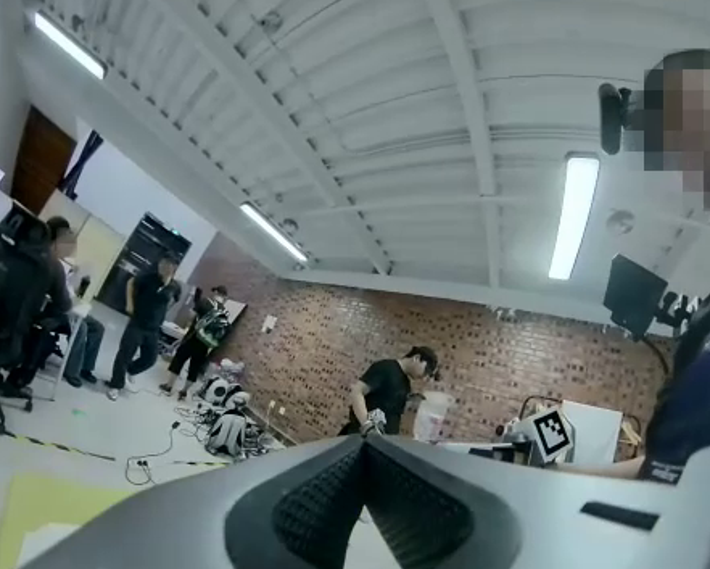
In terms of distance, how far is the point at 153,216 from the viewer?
6352mm

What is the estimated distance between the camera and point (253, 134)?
227.0cm

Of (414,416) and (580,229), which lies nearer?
(580,229)

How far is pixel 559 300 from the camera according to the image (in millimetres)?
2156

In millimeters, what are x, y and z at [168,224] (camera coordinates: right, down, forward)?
(-5907, -2027, 6697)

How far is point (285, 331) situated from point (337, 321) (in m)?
0.994

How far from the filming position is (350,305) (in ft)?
11.534

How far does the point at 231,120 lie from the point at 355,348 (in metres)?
2.993

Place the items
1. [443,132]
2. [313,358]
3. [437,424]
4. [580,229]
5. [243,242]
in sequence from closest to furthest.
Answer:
[580,229], [443,132], [437,424], [313,358], [243,242]

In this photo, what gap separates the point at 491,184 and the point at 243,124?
235.7 cm

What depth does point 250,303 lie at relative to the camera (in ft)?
15.729

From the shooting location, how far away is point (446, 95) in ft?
4.473

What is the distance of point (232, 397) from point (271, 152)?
3312 mm

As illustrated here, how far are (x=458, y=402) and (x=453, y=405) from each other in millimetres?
59

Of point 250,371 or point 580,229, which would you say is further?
point 250,371

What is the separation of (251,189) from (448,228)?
2583 mm

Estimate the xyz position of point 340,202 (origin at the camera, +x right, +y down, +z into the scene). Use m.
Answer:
(-0.156, -0.890, 2.601)

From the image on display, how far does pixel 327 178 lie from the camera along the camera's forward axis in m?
2.407

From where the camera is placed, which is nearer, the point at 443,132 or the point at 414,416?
the point at 443,132

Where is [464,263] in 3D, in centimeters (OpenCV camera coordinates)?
(134.4, -27.7, 286.7)

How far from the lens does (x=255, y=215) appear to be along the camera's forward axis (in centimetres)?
284.0

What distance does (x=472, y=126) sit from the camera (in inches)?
51.02

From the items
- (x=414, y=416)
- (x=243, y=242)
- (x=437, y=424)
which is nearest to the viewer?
(x=437, y=424)
